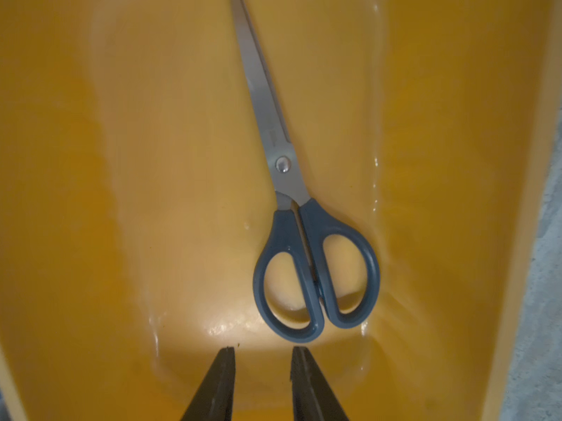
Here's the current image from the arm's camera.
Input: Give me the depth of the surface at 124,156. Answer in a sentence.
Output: The estimated depth of the surface at 124,156 from the camera is 4.9 in.
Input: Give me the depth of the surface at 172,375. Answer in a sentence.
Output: The estimated depth of the surface at 172,375 from the camera is 5.9 in.
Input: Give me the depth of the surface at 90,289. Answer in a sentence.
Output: The estimated depth of the surface at 90,289 from the camera is 4.3 in.
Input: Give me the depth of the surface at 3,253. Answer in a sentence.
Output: The estimated depth of the surface at 3,253 from the camera is 2.9 in.
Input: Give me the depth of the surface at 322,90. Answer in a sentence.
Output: The estimated depth of the surface at 322,90 from the camera is 4.8 in.
